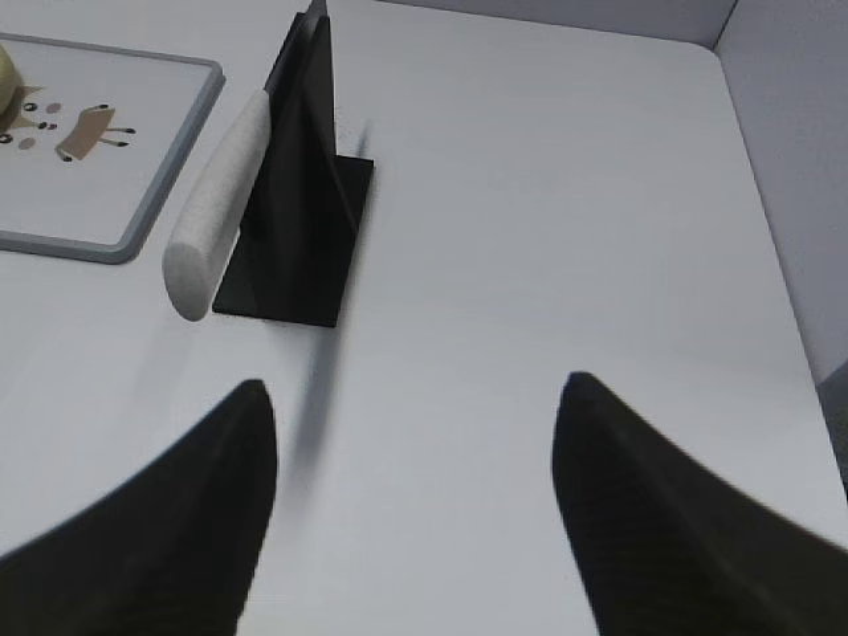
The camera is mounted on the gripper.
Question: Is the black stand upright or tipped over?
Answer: Upright.

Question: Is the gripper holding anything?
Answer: No, it's empty.

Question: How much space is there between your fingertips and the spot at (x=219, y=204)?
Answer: roughly 18.1 centimeters

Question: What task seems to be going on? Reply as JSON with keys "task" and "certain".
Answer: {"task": "possibly handling the white rounded object by the black stand on the table", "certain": false}

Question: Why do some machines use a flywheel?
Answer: A flywheel stores rotational energy and helps keep a machine's speed steady.

